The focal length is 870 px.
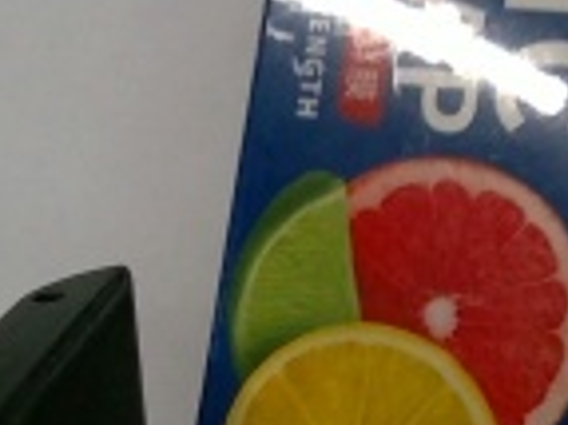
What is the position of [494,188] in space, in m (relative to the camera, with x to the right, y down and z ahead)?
(0.023, -0.003, 0.092)

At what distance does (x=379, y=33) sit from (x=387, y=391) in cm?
4.1

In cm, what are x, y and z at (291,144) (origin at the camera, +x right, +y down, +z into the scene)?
(0.1, -0.8, 9.8)

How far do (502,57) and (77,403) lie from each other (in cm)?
5.8

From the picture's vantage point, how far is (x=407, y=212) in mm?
93

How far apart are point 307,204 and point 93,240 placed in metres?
0.070

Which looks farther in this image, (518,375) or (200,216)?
(200,216)

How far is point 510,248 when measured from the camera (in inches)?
3.53

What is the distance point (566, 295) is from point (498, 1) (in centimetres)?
3.5

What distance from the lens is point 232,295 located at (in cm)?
9.4

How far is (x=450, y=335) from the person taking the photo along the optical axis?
0.088m

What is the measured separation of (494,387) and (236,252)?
0.031m

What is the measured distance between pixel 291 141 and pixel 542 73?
2.9 cm

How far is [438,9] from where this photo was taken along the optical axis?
0.325 feet

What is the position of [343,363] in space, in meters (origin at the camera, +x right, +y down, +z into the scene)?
(0.006, 0.016, 0.090)

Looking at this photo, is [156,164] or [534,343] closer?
[534,343]

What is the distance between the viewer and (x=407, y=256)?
9.2cm

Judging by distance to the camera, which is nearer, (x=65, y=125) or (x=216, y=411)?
(x=216, y=411)

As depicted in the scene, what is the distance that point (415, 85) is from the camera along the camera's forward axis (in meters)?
0.097

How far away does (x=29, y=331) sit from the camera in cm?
8.1

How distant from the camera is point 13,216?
0.159 m
